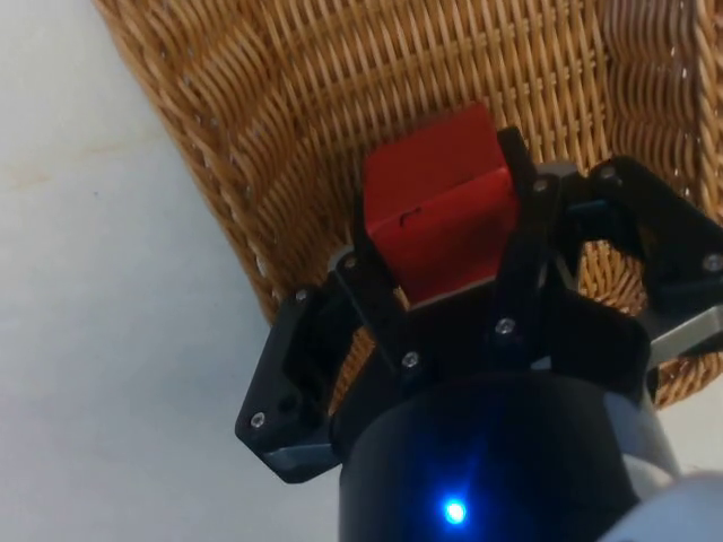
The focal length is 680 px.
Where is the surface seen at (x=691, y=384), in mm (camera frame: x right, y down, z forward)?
(150, 46, 316)

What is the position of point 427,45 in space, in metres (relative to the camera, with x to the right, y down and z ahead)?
(0.025, -0.093, 0.271)

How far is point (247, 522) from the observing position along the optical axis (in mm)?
492

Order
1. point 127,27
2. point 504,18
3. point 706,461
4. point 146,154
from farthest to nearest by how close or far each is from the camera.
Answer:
point 706,461
point 146,154
point 504,18
point 127,27

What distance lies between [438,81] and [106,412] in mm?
280

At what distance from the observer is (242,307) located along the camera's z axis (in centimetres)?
36.8

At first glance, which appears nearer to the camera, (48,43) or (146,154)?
(48,43)

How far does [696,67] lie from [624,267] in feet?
0.42

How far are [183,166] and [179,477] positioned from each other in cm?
23.4

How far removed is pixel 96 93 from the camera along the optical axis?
0.29 metres

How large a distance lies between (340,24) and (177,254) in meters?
0.14

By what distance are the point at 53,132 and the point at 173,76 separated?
102mm

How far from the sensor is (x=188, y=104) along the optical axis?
0.24 meters

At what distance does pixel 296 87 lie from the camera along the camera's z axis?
0.28 m

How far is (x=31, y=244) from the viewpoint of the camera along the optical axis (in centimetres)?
33.9

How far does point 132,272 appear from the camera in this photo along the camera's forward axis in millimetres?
351

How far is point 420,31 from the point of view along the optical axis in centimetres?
26.7

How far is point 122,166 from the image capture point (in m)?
0.31

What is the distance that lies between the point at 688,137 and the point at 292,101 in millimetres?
152

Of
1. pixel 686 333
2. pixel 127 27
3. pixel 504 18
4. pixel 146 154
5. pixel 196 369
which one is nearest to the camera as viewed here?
pixel 686 333

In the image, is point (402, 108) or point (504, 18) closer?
point (504, 18)

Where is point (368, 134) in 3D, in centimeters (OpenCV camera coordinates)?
(0.2, -6.3, 29.2)

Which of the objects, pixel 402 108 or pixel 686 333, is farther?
pixel 402 108
